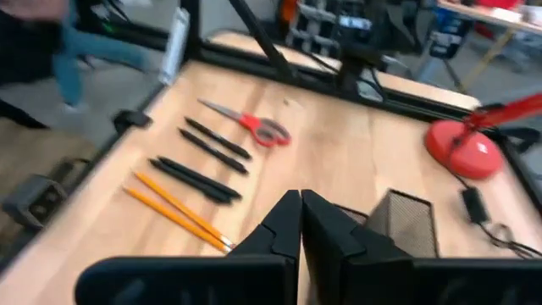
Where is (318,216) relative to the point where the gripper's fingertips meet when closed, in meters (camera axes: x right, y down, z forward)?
(0.003, 0.000, -0.031)

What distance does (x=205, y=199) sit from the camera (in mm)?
391

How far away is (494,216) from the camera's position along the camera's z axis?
0.467 m

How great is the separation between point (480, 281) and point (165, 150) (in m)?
0.448

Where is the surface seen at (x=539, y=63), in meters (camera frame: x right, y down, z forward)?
(3.291, -1.098, 3.332)

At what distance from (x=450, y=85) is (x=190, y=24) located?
2720mm

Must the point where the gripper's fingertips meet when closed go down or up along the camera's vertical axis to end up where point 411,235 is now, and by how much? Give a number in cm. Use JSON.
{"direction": "down", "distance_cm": 7.6}

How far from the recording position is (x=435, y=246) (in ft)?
0.944

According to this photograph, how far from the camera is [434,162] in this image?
53.8 cm

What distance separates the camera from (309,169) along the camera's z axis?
1.531 ft

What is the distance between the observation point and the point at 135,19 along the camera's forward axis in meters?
0.664

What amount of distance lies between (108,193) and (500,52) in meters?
4.140

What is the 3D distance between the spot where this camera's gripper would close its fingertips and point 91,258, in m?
0.314

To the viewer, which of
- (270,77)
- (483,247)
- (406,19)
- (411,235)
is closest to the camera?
(411,235)

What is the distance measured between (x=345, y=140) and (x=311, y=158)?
9.6cm

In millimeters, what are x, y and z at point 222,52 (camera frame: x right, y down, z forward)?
(-118, -235, 640)

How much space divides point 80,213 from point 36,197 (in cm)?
5.4

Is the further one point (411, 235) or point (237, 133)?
point (237, 133)

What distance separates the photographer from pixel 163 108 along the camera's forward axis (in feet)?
1.641

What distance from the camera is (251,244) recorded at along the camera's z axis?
0.206 ft

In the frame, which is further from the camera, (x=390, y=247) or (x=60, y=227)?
(x=60, y=227)

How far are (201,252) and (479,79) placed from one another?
3466mm

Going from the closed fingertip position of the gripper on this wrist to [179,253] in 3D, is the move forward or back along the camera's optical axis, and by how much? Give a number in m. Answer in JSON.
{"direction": "forward", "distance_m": 0.223}

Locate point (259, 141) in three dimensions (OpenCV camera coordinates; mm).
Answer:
(-22, -19, 475)

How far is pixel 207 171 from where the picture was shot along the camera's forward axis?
1.388 feet

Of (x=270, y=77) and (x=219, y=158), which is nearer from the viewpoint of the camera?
(x=219, y=158)

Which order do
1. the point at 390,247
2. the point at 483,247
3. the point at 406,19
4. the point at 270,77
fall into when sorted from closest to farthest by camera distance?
the point at 390,247 < the point at 406,19 < the point at 483,247 < the point at 270,77
